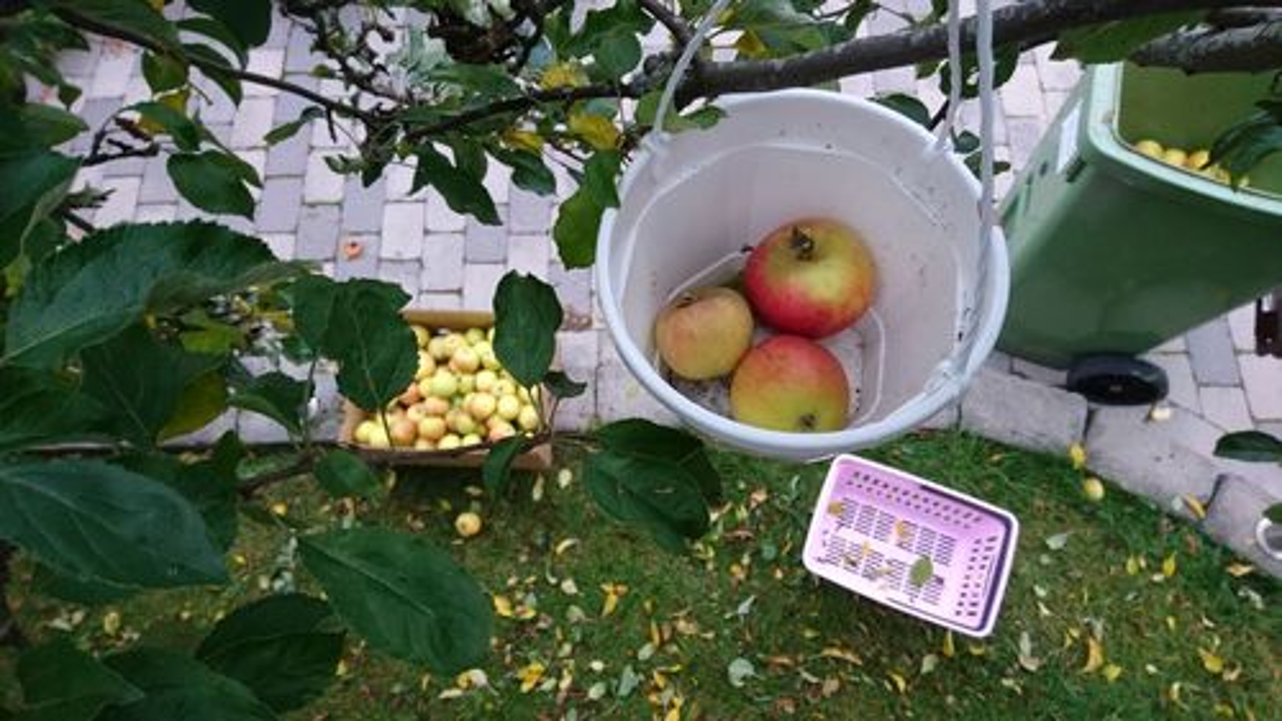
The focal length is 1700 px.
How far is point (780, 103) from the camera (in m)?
1.171
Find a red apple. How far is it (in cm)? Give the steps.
Pixel: (811, 278)
Endpoints: (744, 286), (875, 270)
Span in pixels = sqrt((875 - 744)**2 + (286 - 270)**2) = 132 px
True span ~ 9.7 cm
Distance = focal length * true span / span in pixels = 1700 * 9.7 / 132 = 124.9 cm
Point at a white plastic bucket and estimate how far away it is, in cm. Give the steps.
Pixel: (811, 183)
Endpoints: (621, 193), (1001, 311)
Span in pixels = sqrt((1001 - 621)**2 + (311 - 193)**2) = 398 px
True span ~ 28.0 cm
Distance = focal length * true span / span in pixels = 1700 * 28.0 / 398 = 119.6 cm
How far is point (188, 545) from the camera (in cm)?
84.5
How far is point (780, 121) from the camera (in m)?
1.192
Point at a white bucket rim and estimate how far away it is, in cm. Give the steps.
Pixel: (824, 437)
Endpoints: (608, 319), (1003, 314)
Span in pixels = sqrt((1003 - 608)**2 + (319 - 314)**2) = 395 px
True span ~ 24.3 cm
Distance = focal length * true span / span in pixels = 1700 * 24.3 / 395 = 104.6 cm
